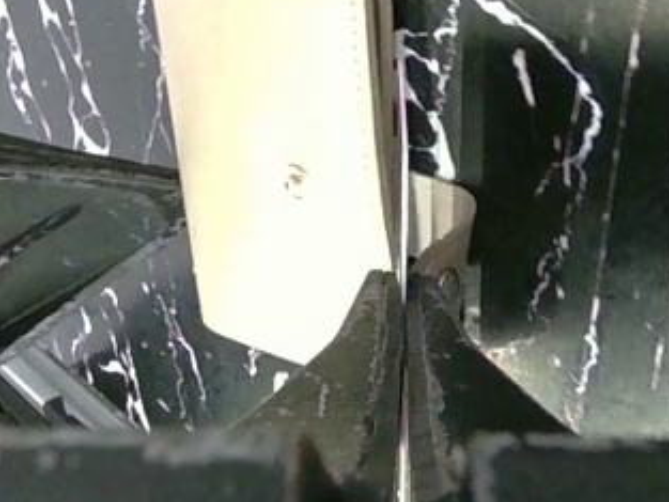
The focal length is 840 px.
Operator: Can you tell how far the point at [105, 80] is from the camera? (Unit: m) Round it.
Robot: 0.28
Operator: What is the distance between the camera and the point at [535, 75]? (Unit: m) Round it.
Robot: 0.16
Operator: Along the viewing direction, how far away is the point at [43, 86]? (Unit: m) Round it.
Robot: 0.32
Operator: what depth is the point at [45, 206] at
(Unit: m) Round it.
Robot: 0.24
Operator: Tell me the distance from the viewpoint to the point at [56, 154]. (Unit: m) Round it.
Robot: 0.24
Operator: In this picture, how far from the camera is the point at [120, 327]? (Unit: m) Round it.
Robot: 0.35
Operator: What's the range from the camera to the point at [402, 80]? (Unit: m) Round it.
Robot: 0.18
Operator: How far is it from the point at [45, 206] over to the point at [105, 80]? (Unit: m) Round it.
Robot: 0.06
